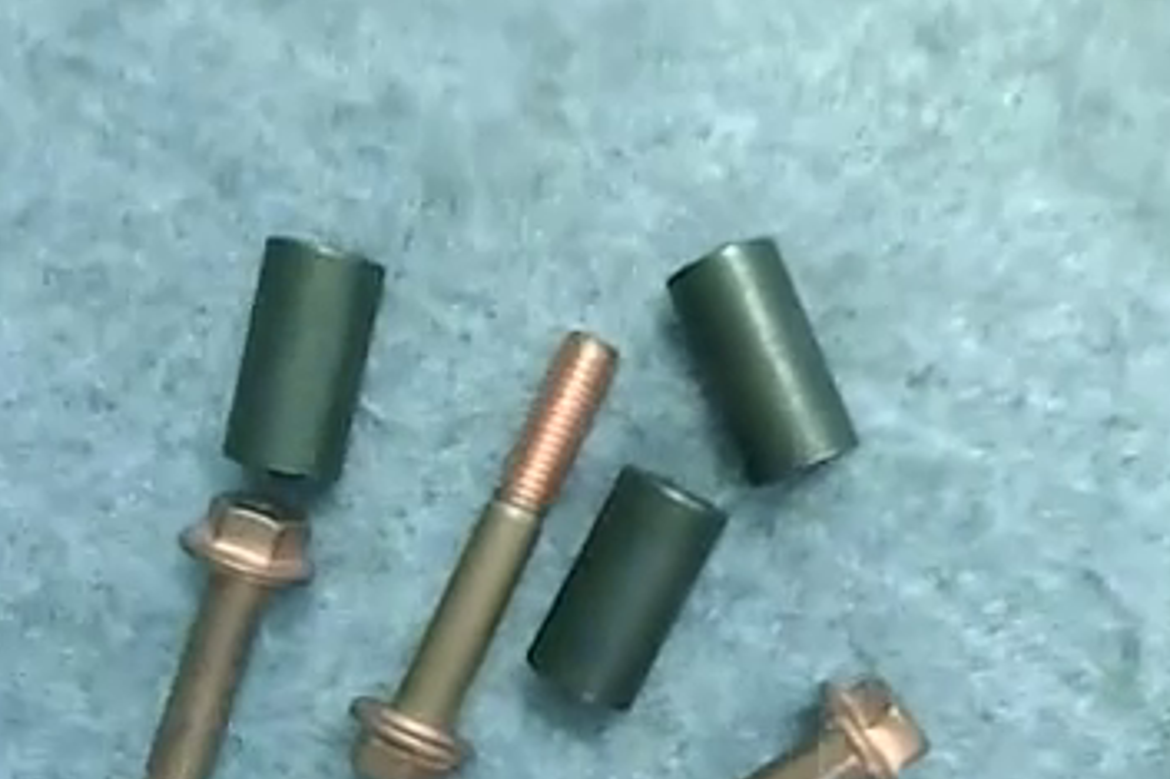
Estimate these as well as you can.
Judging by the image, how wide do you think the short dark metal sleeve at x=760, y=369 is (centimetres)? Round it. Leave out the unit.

2

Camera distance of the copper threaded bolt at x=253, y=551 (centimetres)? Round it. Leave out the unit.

22

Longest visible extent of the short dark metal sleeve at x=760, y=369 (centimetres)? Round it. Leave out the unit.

3

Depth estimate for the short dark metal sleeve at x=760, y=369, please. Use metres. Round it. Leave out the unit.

0.22

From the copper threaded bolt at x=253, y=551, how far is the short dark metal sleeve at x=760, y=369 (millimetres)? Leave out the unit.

79

